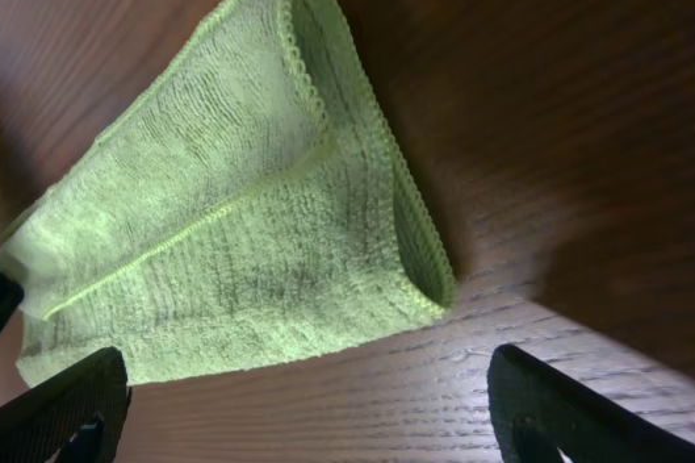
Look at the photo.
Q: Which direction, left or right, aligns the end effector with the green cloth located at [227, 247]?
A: Left.
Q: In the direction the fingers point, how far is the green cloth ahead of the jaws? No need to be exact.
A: 67 millimeters.
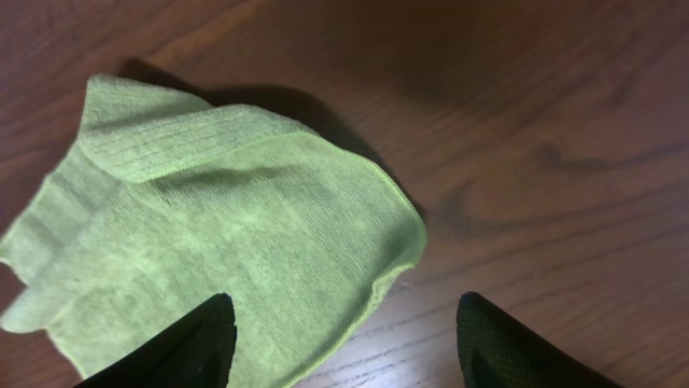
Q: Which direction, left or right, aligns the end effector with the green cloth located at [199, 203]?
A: Left.
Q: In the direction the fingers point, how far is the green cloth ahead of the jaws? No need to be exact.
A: 150 millimeters.
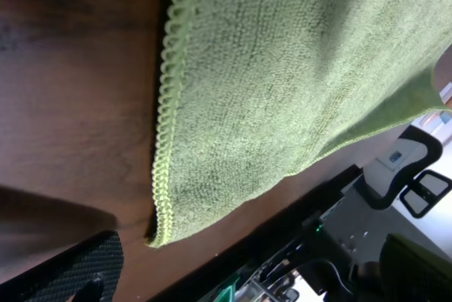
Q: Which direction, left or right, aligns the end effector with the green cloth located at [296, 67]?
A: Right.
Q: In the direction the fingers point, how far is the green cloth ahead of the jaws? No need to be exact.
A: 34 millimeters.
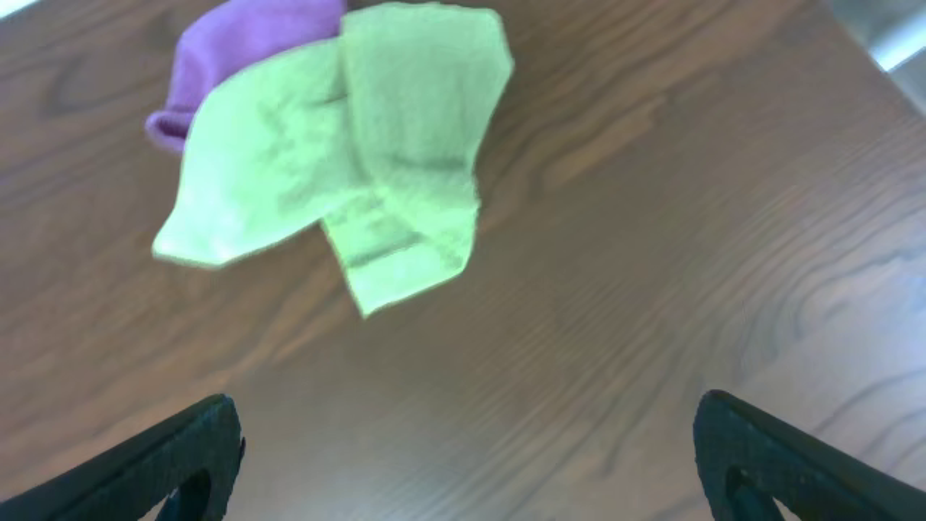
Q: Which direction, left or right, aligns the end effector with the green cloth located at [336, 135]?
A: Left.
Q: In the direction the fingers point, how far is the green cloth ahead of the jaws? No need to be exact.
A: 241 millimeters.
